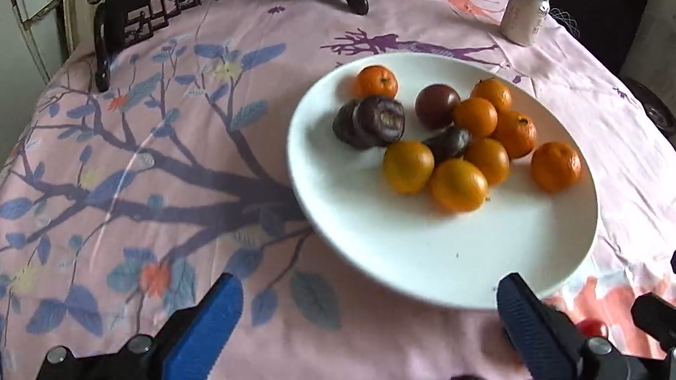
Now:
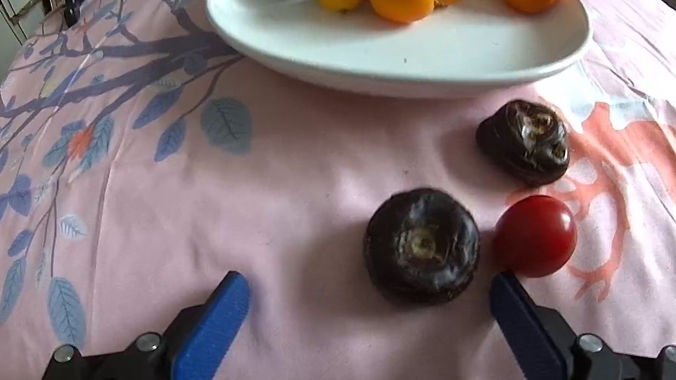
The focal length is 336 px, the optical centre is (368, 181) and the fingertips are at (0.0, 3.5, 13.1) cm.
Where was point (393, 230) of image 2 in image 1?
out of view
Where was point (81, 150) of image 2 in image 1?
[159, 288]
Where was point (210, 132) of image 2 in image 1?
[302, 305]
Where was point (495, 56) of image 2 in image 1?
[522, 248]
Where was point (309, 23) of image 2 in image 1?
[378, 200]
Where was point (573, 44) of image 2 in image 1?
[586, 243]
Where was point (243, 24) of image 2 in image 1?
[321, 197]
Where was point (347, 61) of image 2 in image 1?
[414, 258]
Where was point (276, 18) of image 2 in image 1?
[348, 190]
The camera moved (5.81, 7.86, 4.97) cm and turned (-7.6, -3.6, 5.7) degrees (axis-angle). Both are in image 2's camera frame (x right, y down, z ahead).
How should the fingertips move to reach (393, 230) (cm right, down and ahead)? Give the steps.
Same point in image 1: out of view, so can't triangulate
Depth ~ 10.8 cm
Right of the camera = (x - centre x) * depth / focal length = (393 - 368) * 10.8 / 336 = 0.8 cm
Down from the camera = (y - centre y) * depth / focal length = (230 - 181) * 10.8 / 336 = 1.6 cm
Offset = (right, down, depth) - fingertips = (0.8, 1.6, 10.8) - (0.0, 3.5, 13.1) = (0.8, -1.9, -2.3) cm
Between the fingers? no
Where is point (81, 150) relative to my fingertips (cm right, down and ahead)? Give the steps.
Same point in image 1: (159, 288)
Lens distortion: too large to triangulate
Depth ~ 15.2 cm
Right of the camera ~ -18.0 cm
Down from the camera ~ -2.0 cm
Offset = (right, down, depth) - fingertips = (-18.0, -2.0, 15.2) - (0.0, 3.5, 13.1) = (-18.0, -5.5, 2.1) cm
Between the fingers? no
